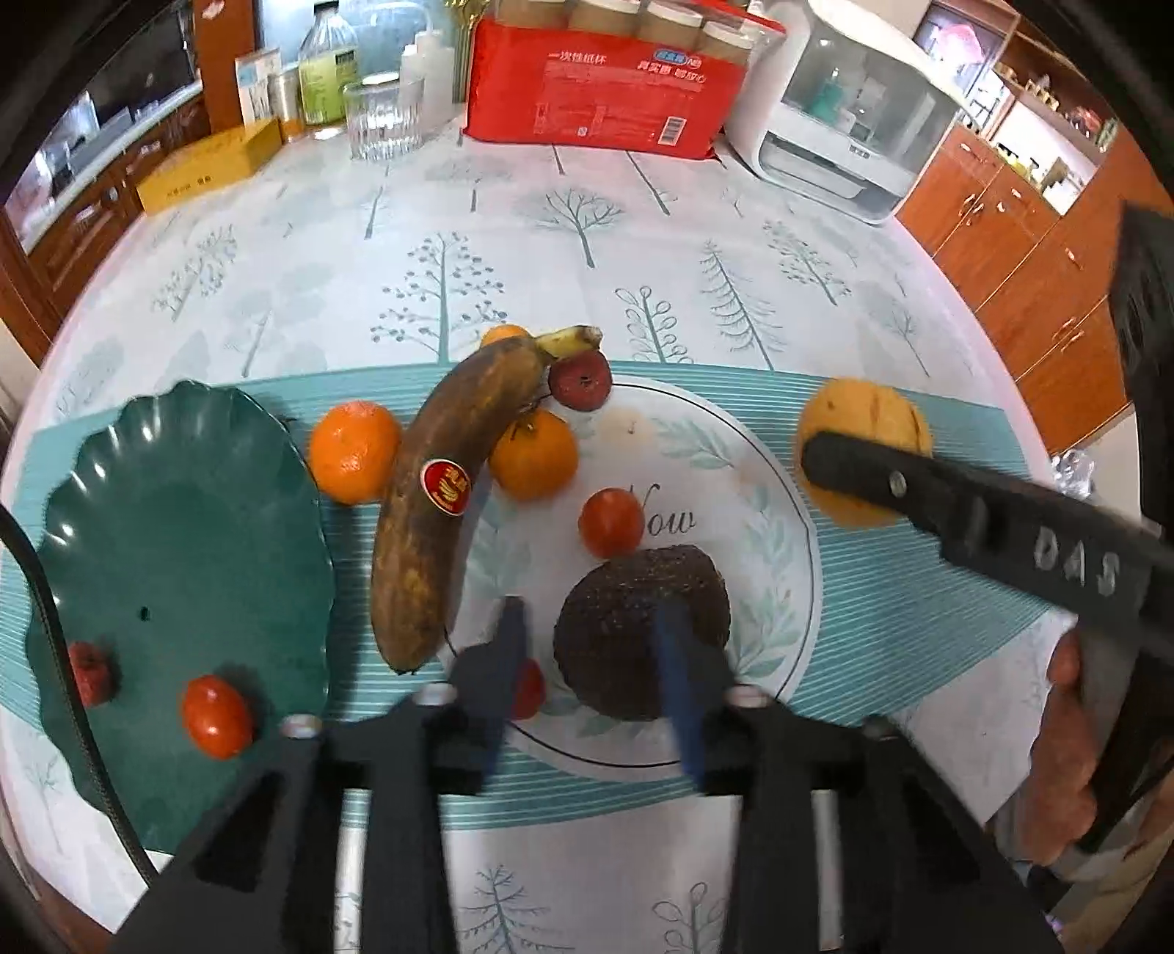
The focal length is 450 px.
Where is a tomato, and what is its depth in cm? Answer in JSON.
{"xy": [609, 518], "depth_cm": 18.8}
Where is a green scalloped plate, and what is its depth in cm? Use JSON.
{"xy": [202, 511], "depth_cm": 16.5}
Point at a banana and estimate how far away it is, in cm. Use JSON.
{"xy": [483, 395], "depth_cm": 17.0}
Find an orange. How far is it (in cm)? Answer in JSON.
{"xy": [356, 439], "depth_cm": 16.8}
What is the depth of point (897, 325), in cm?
35.0
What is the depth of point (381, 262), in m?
0.259
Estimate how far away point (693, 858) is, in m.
0.152
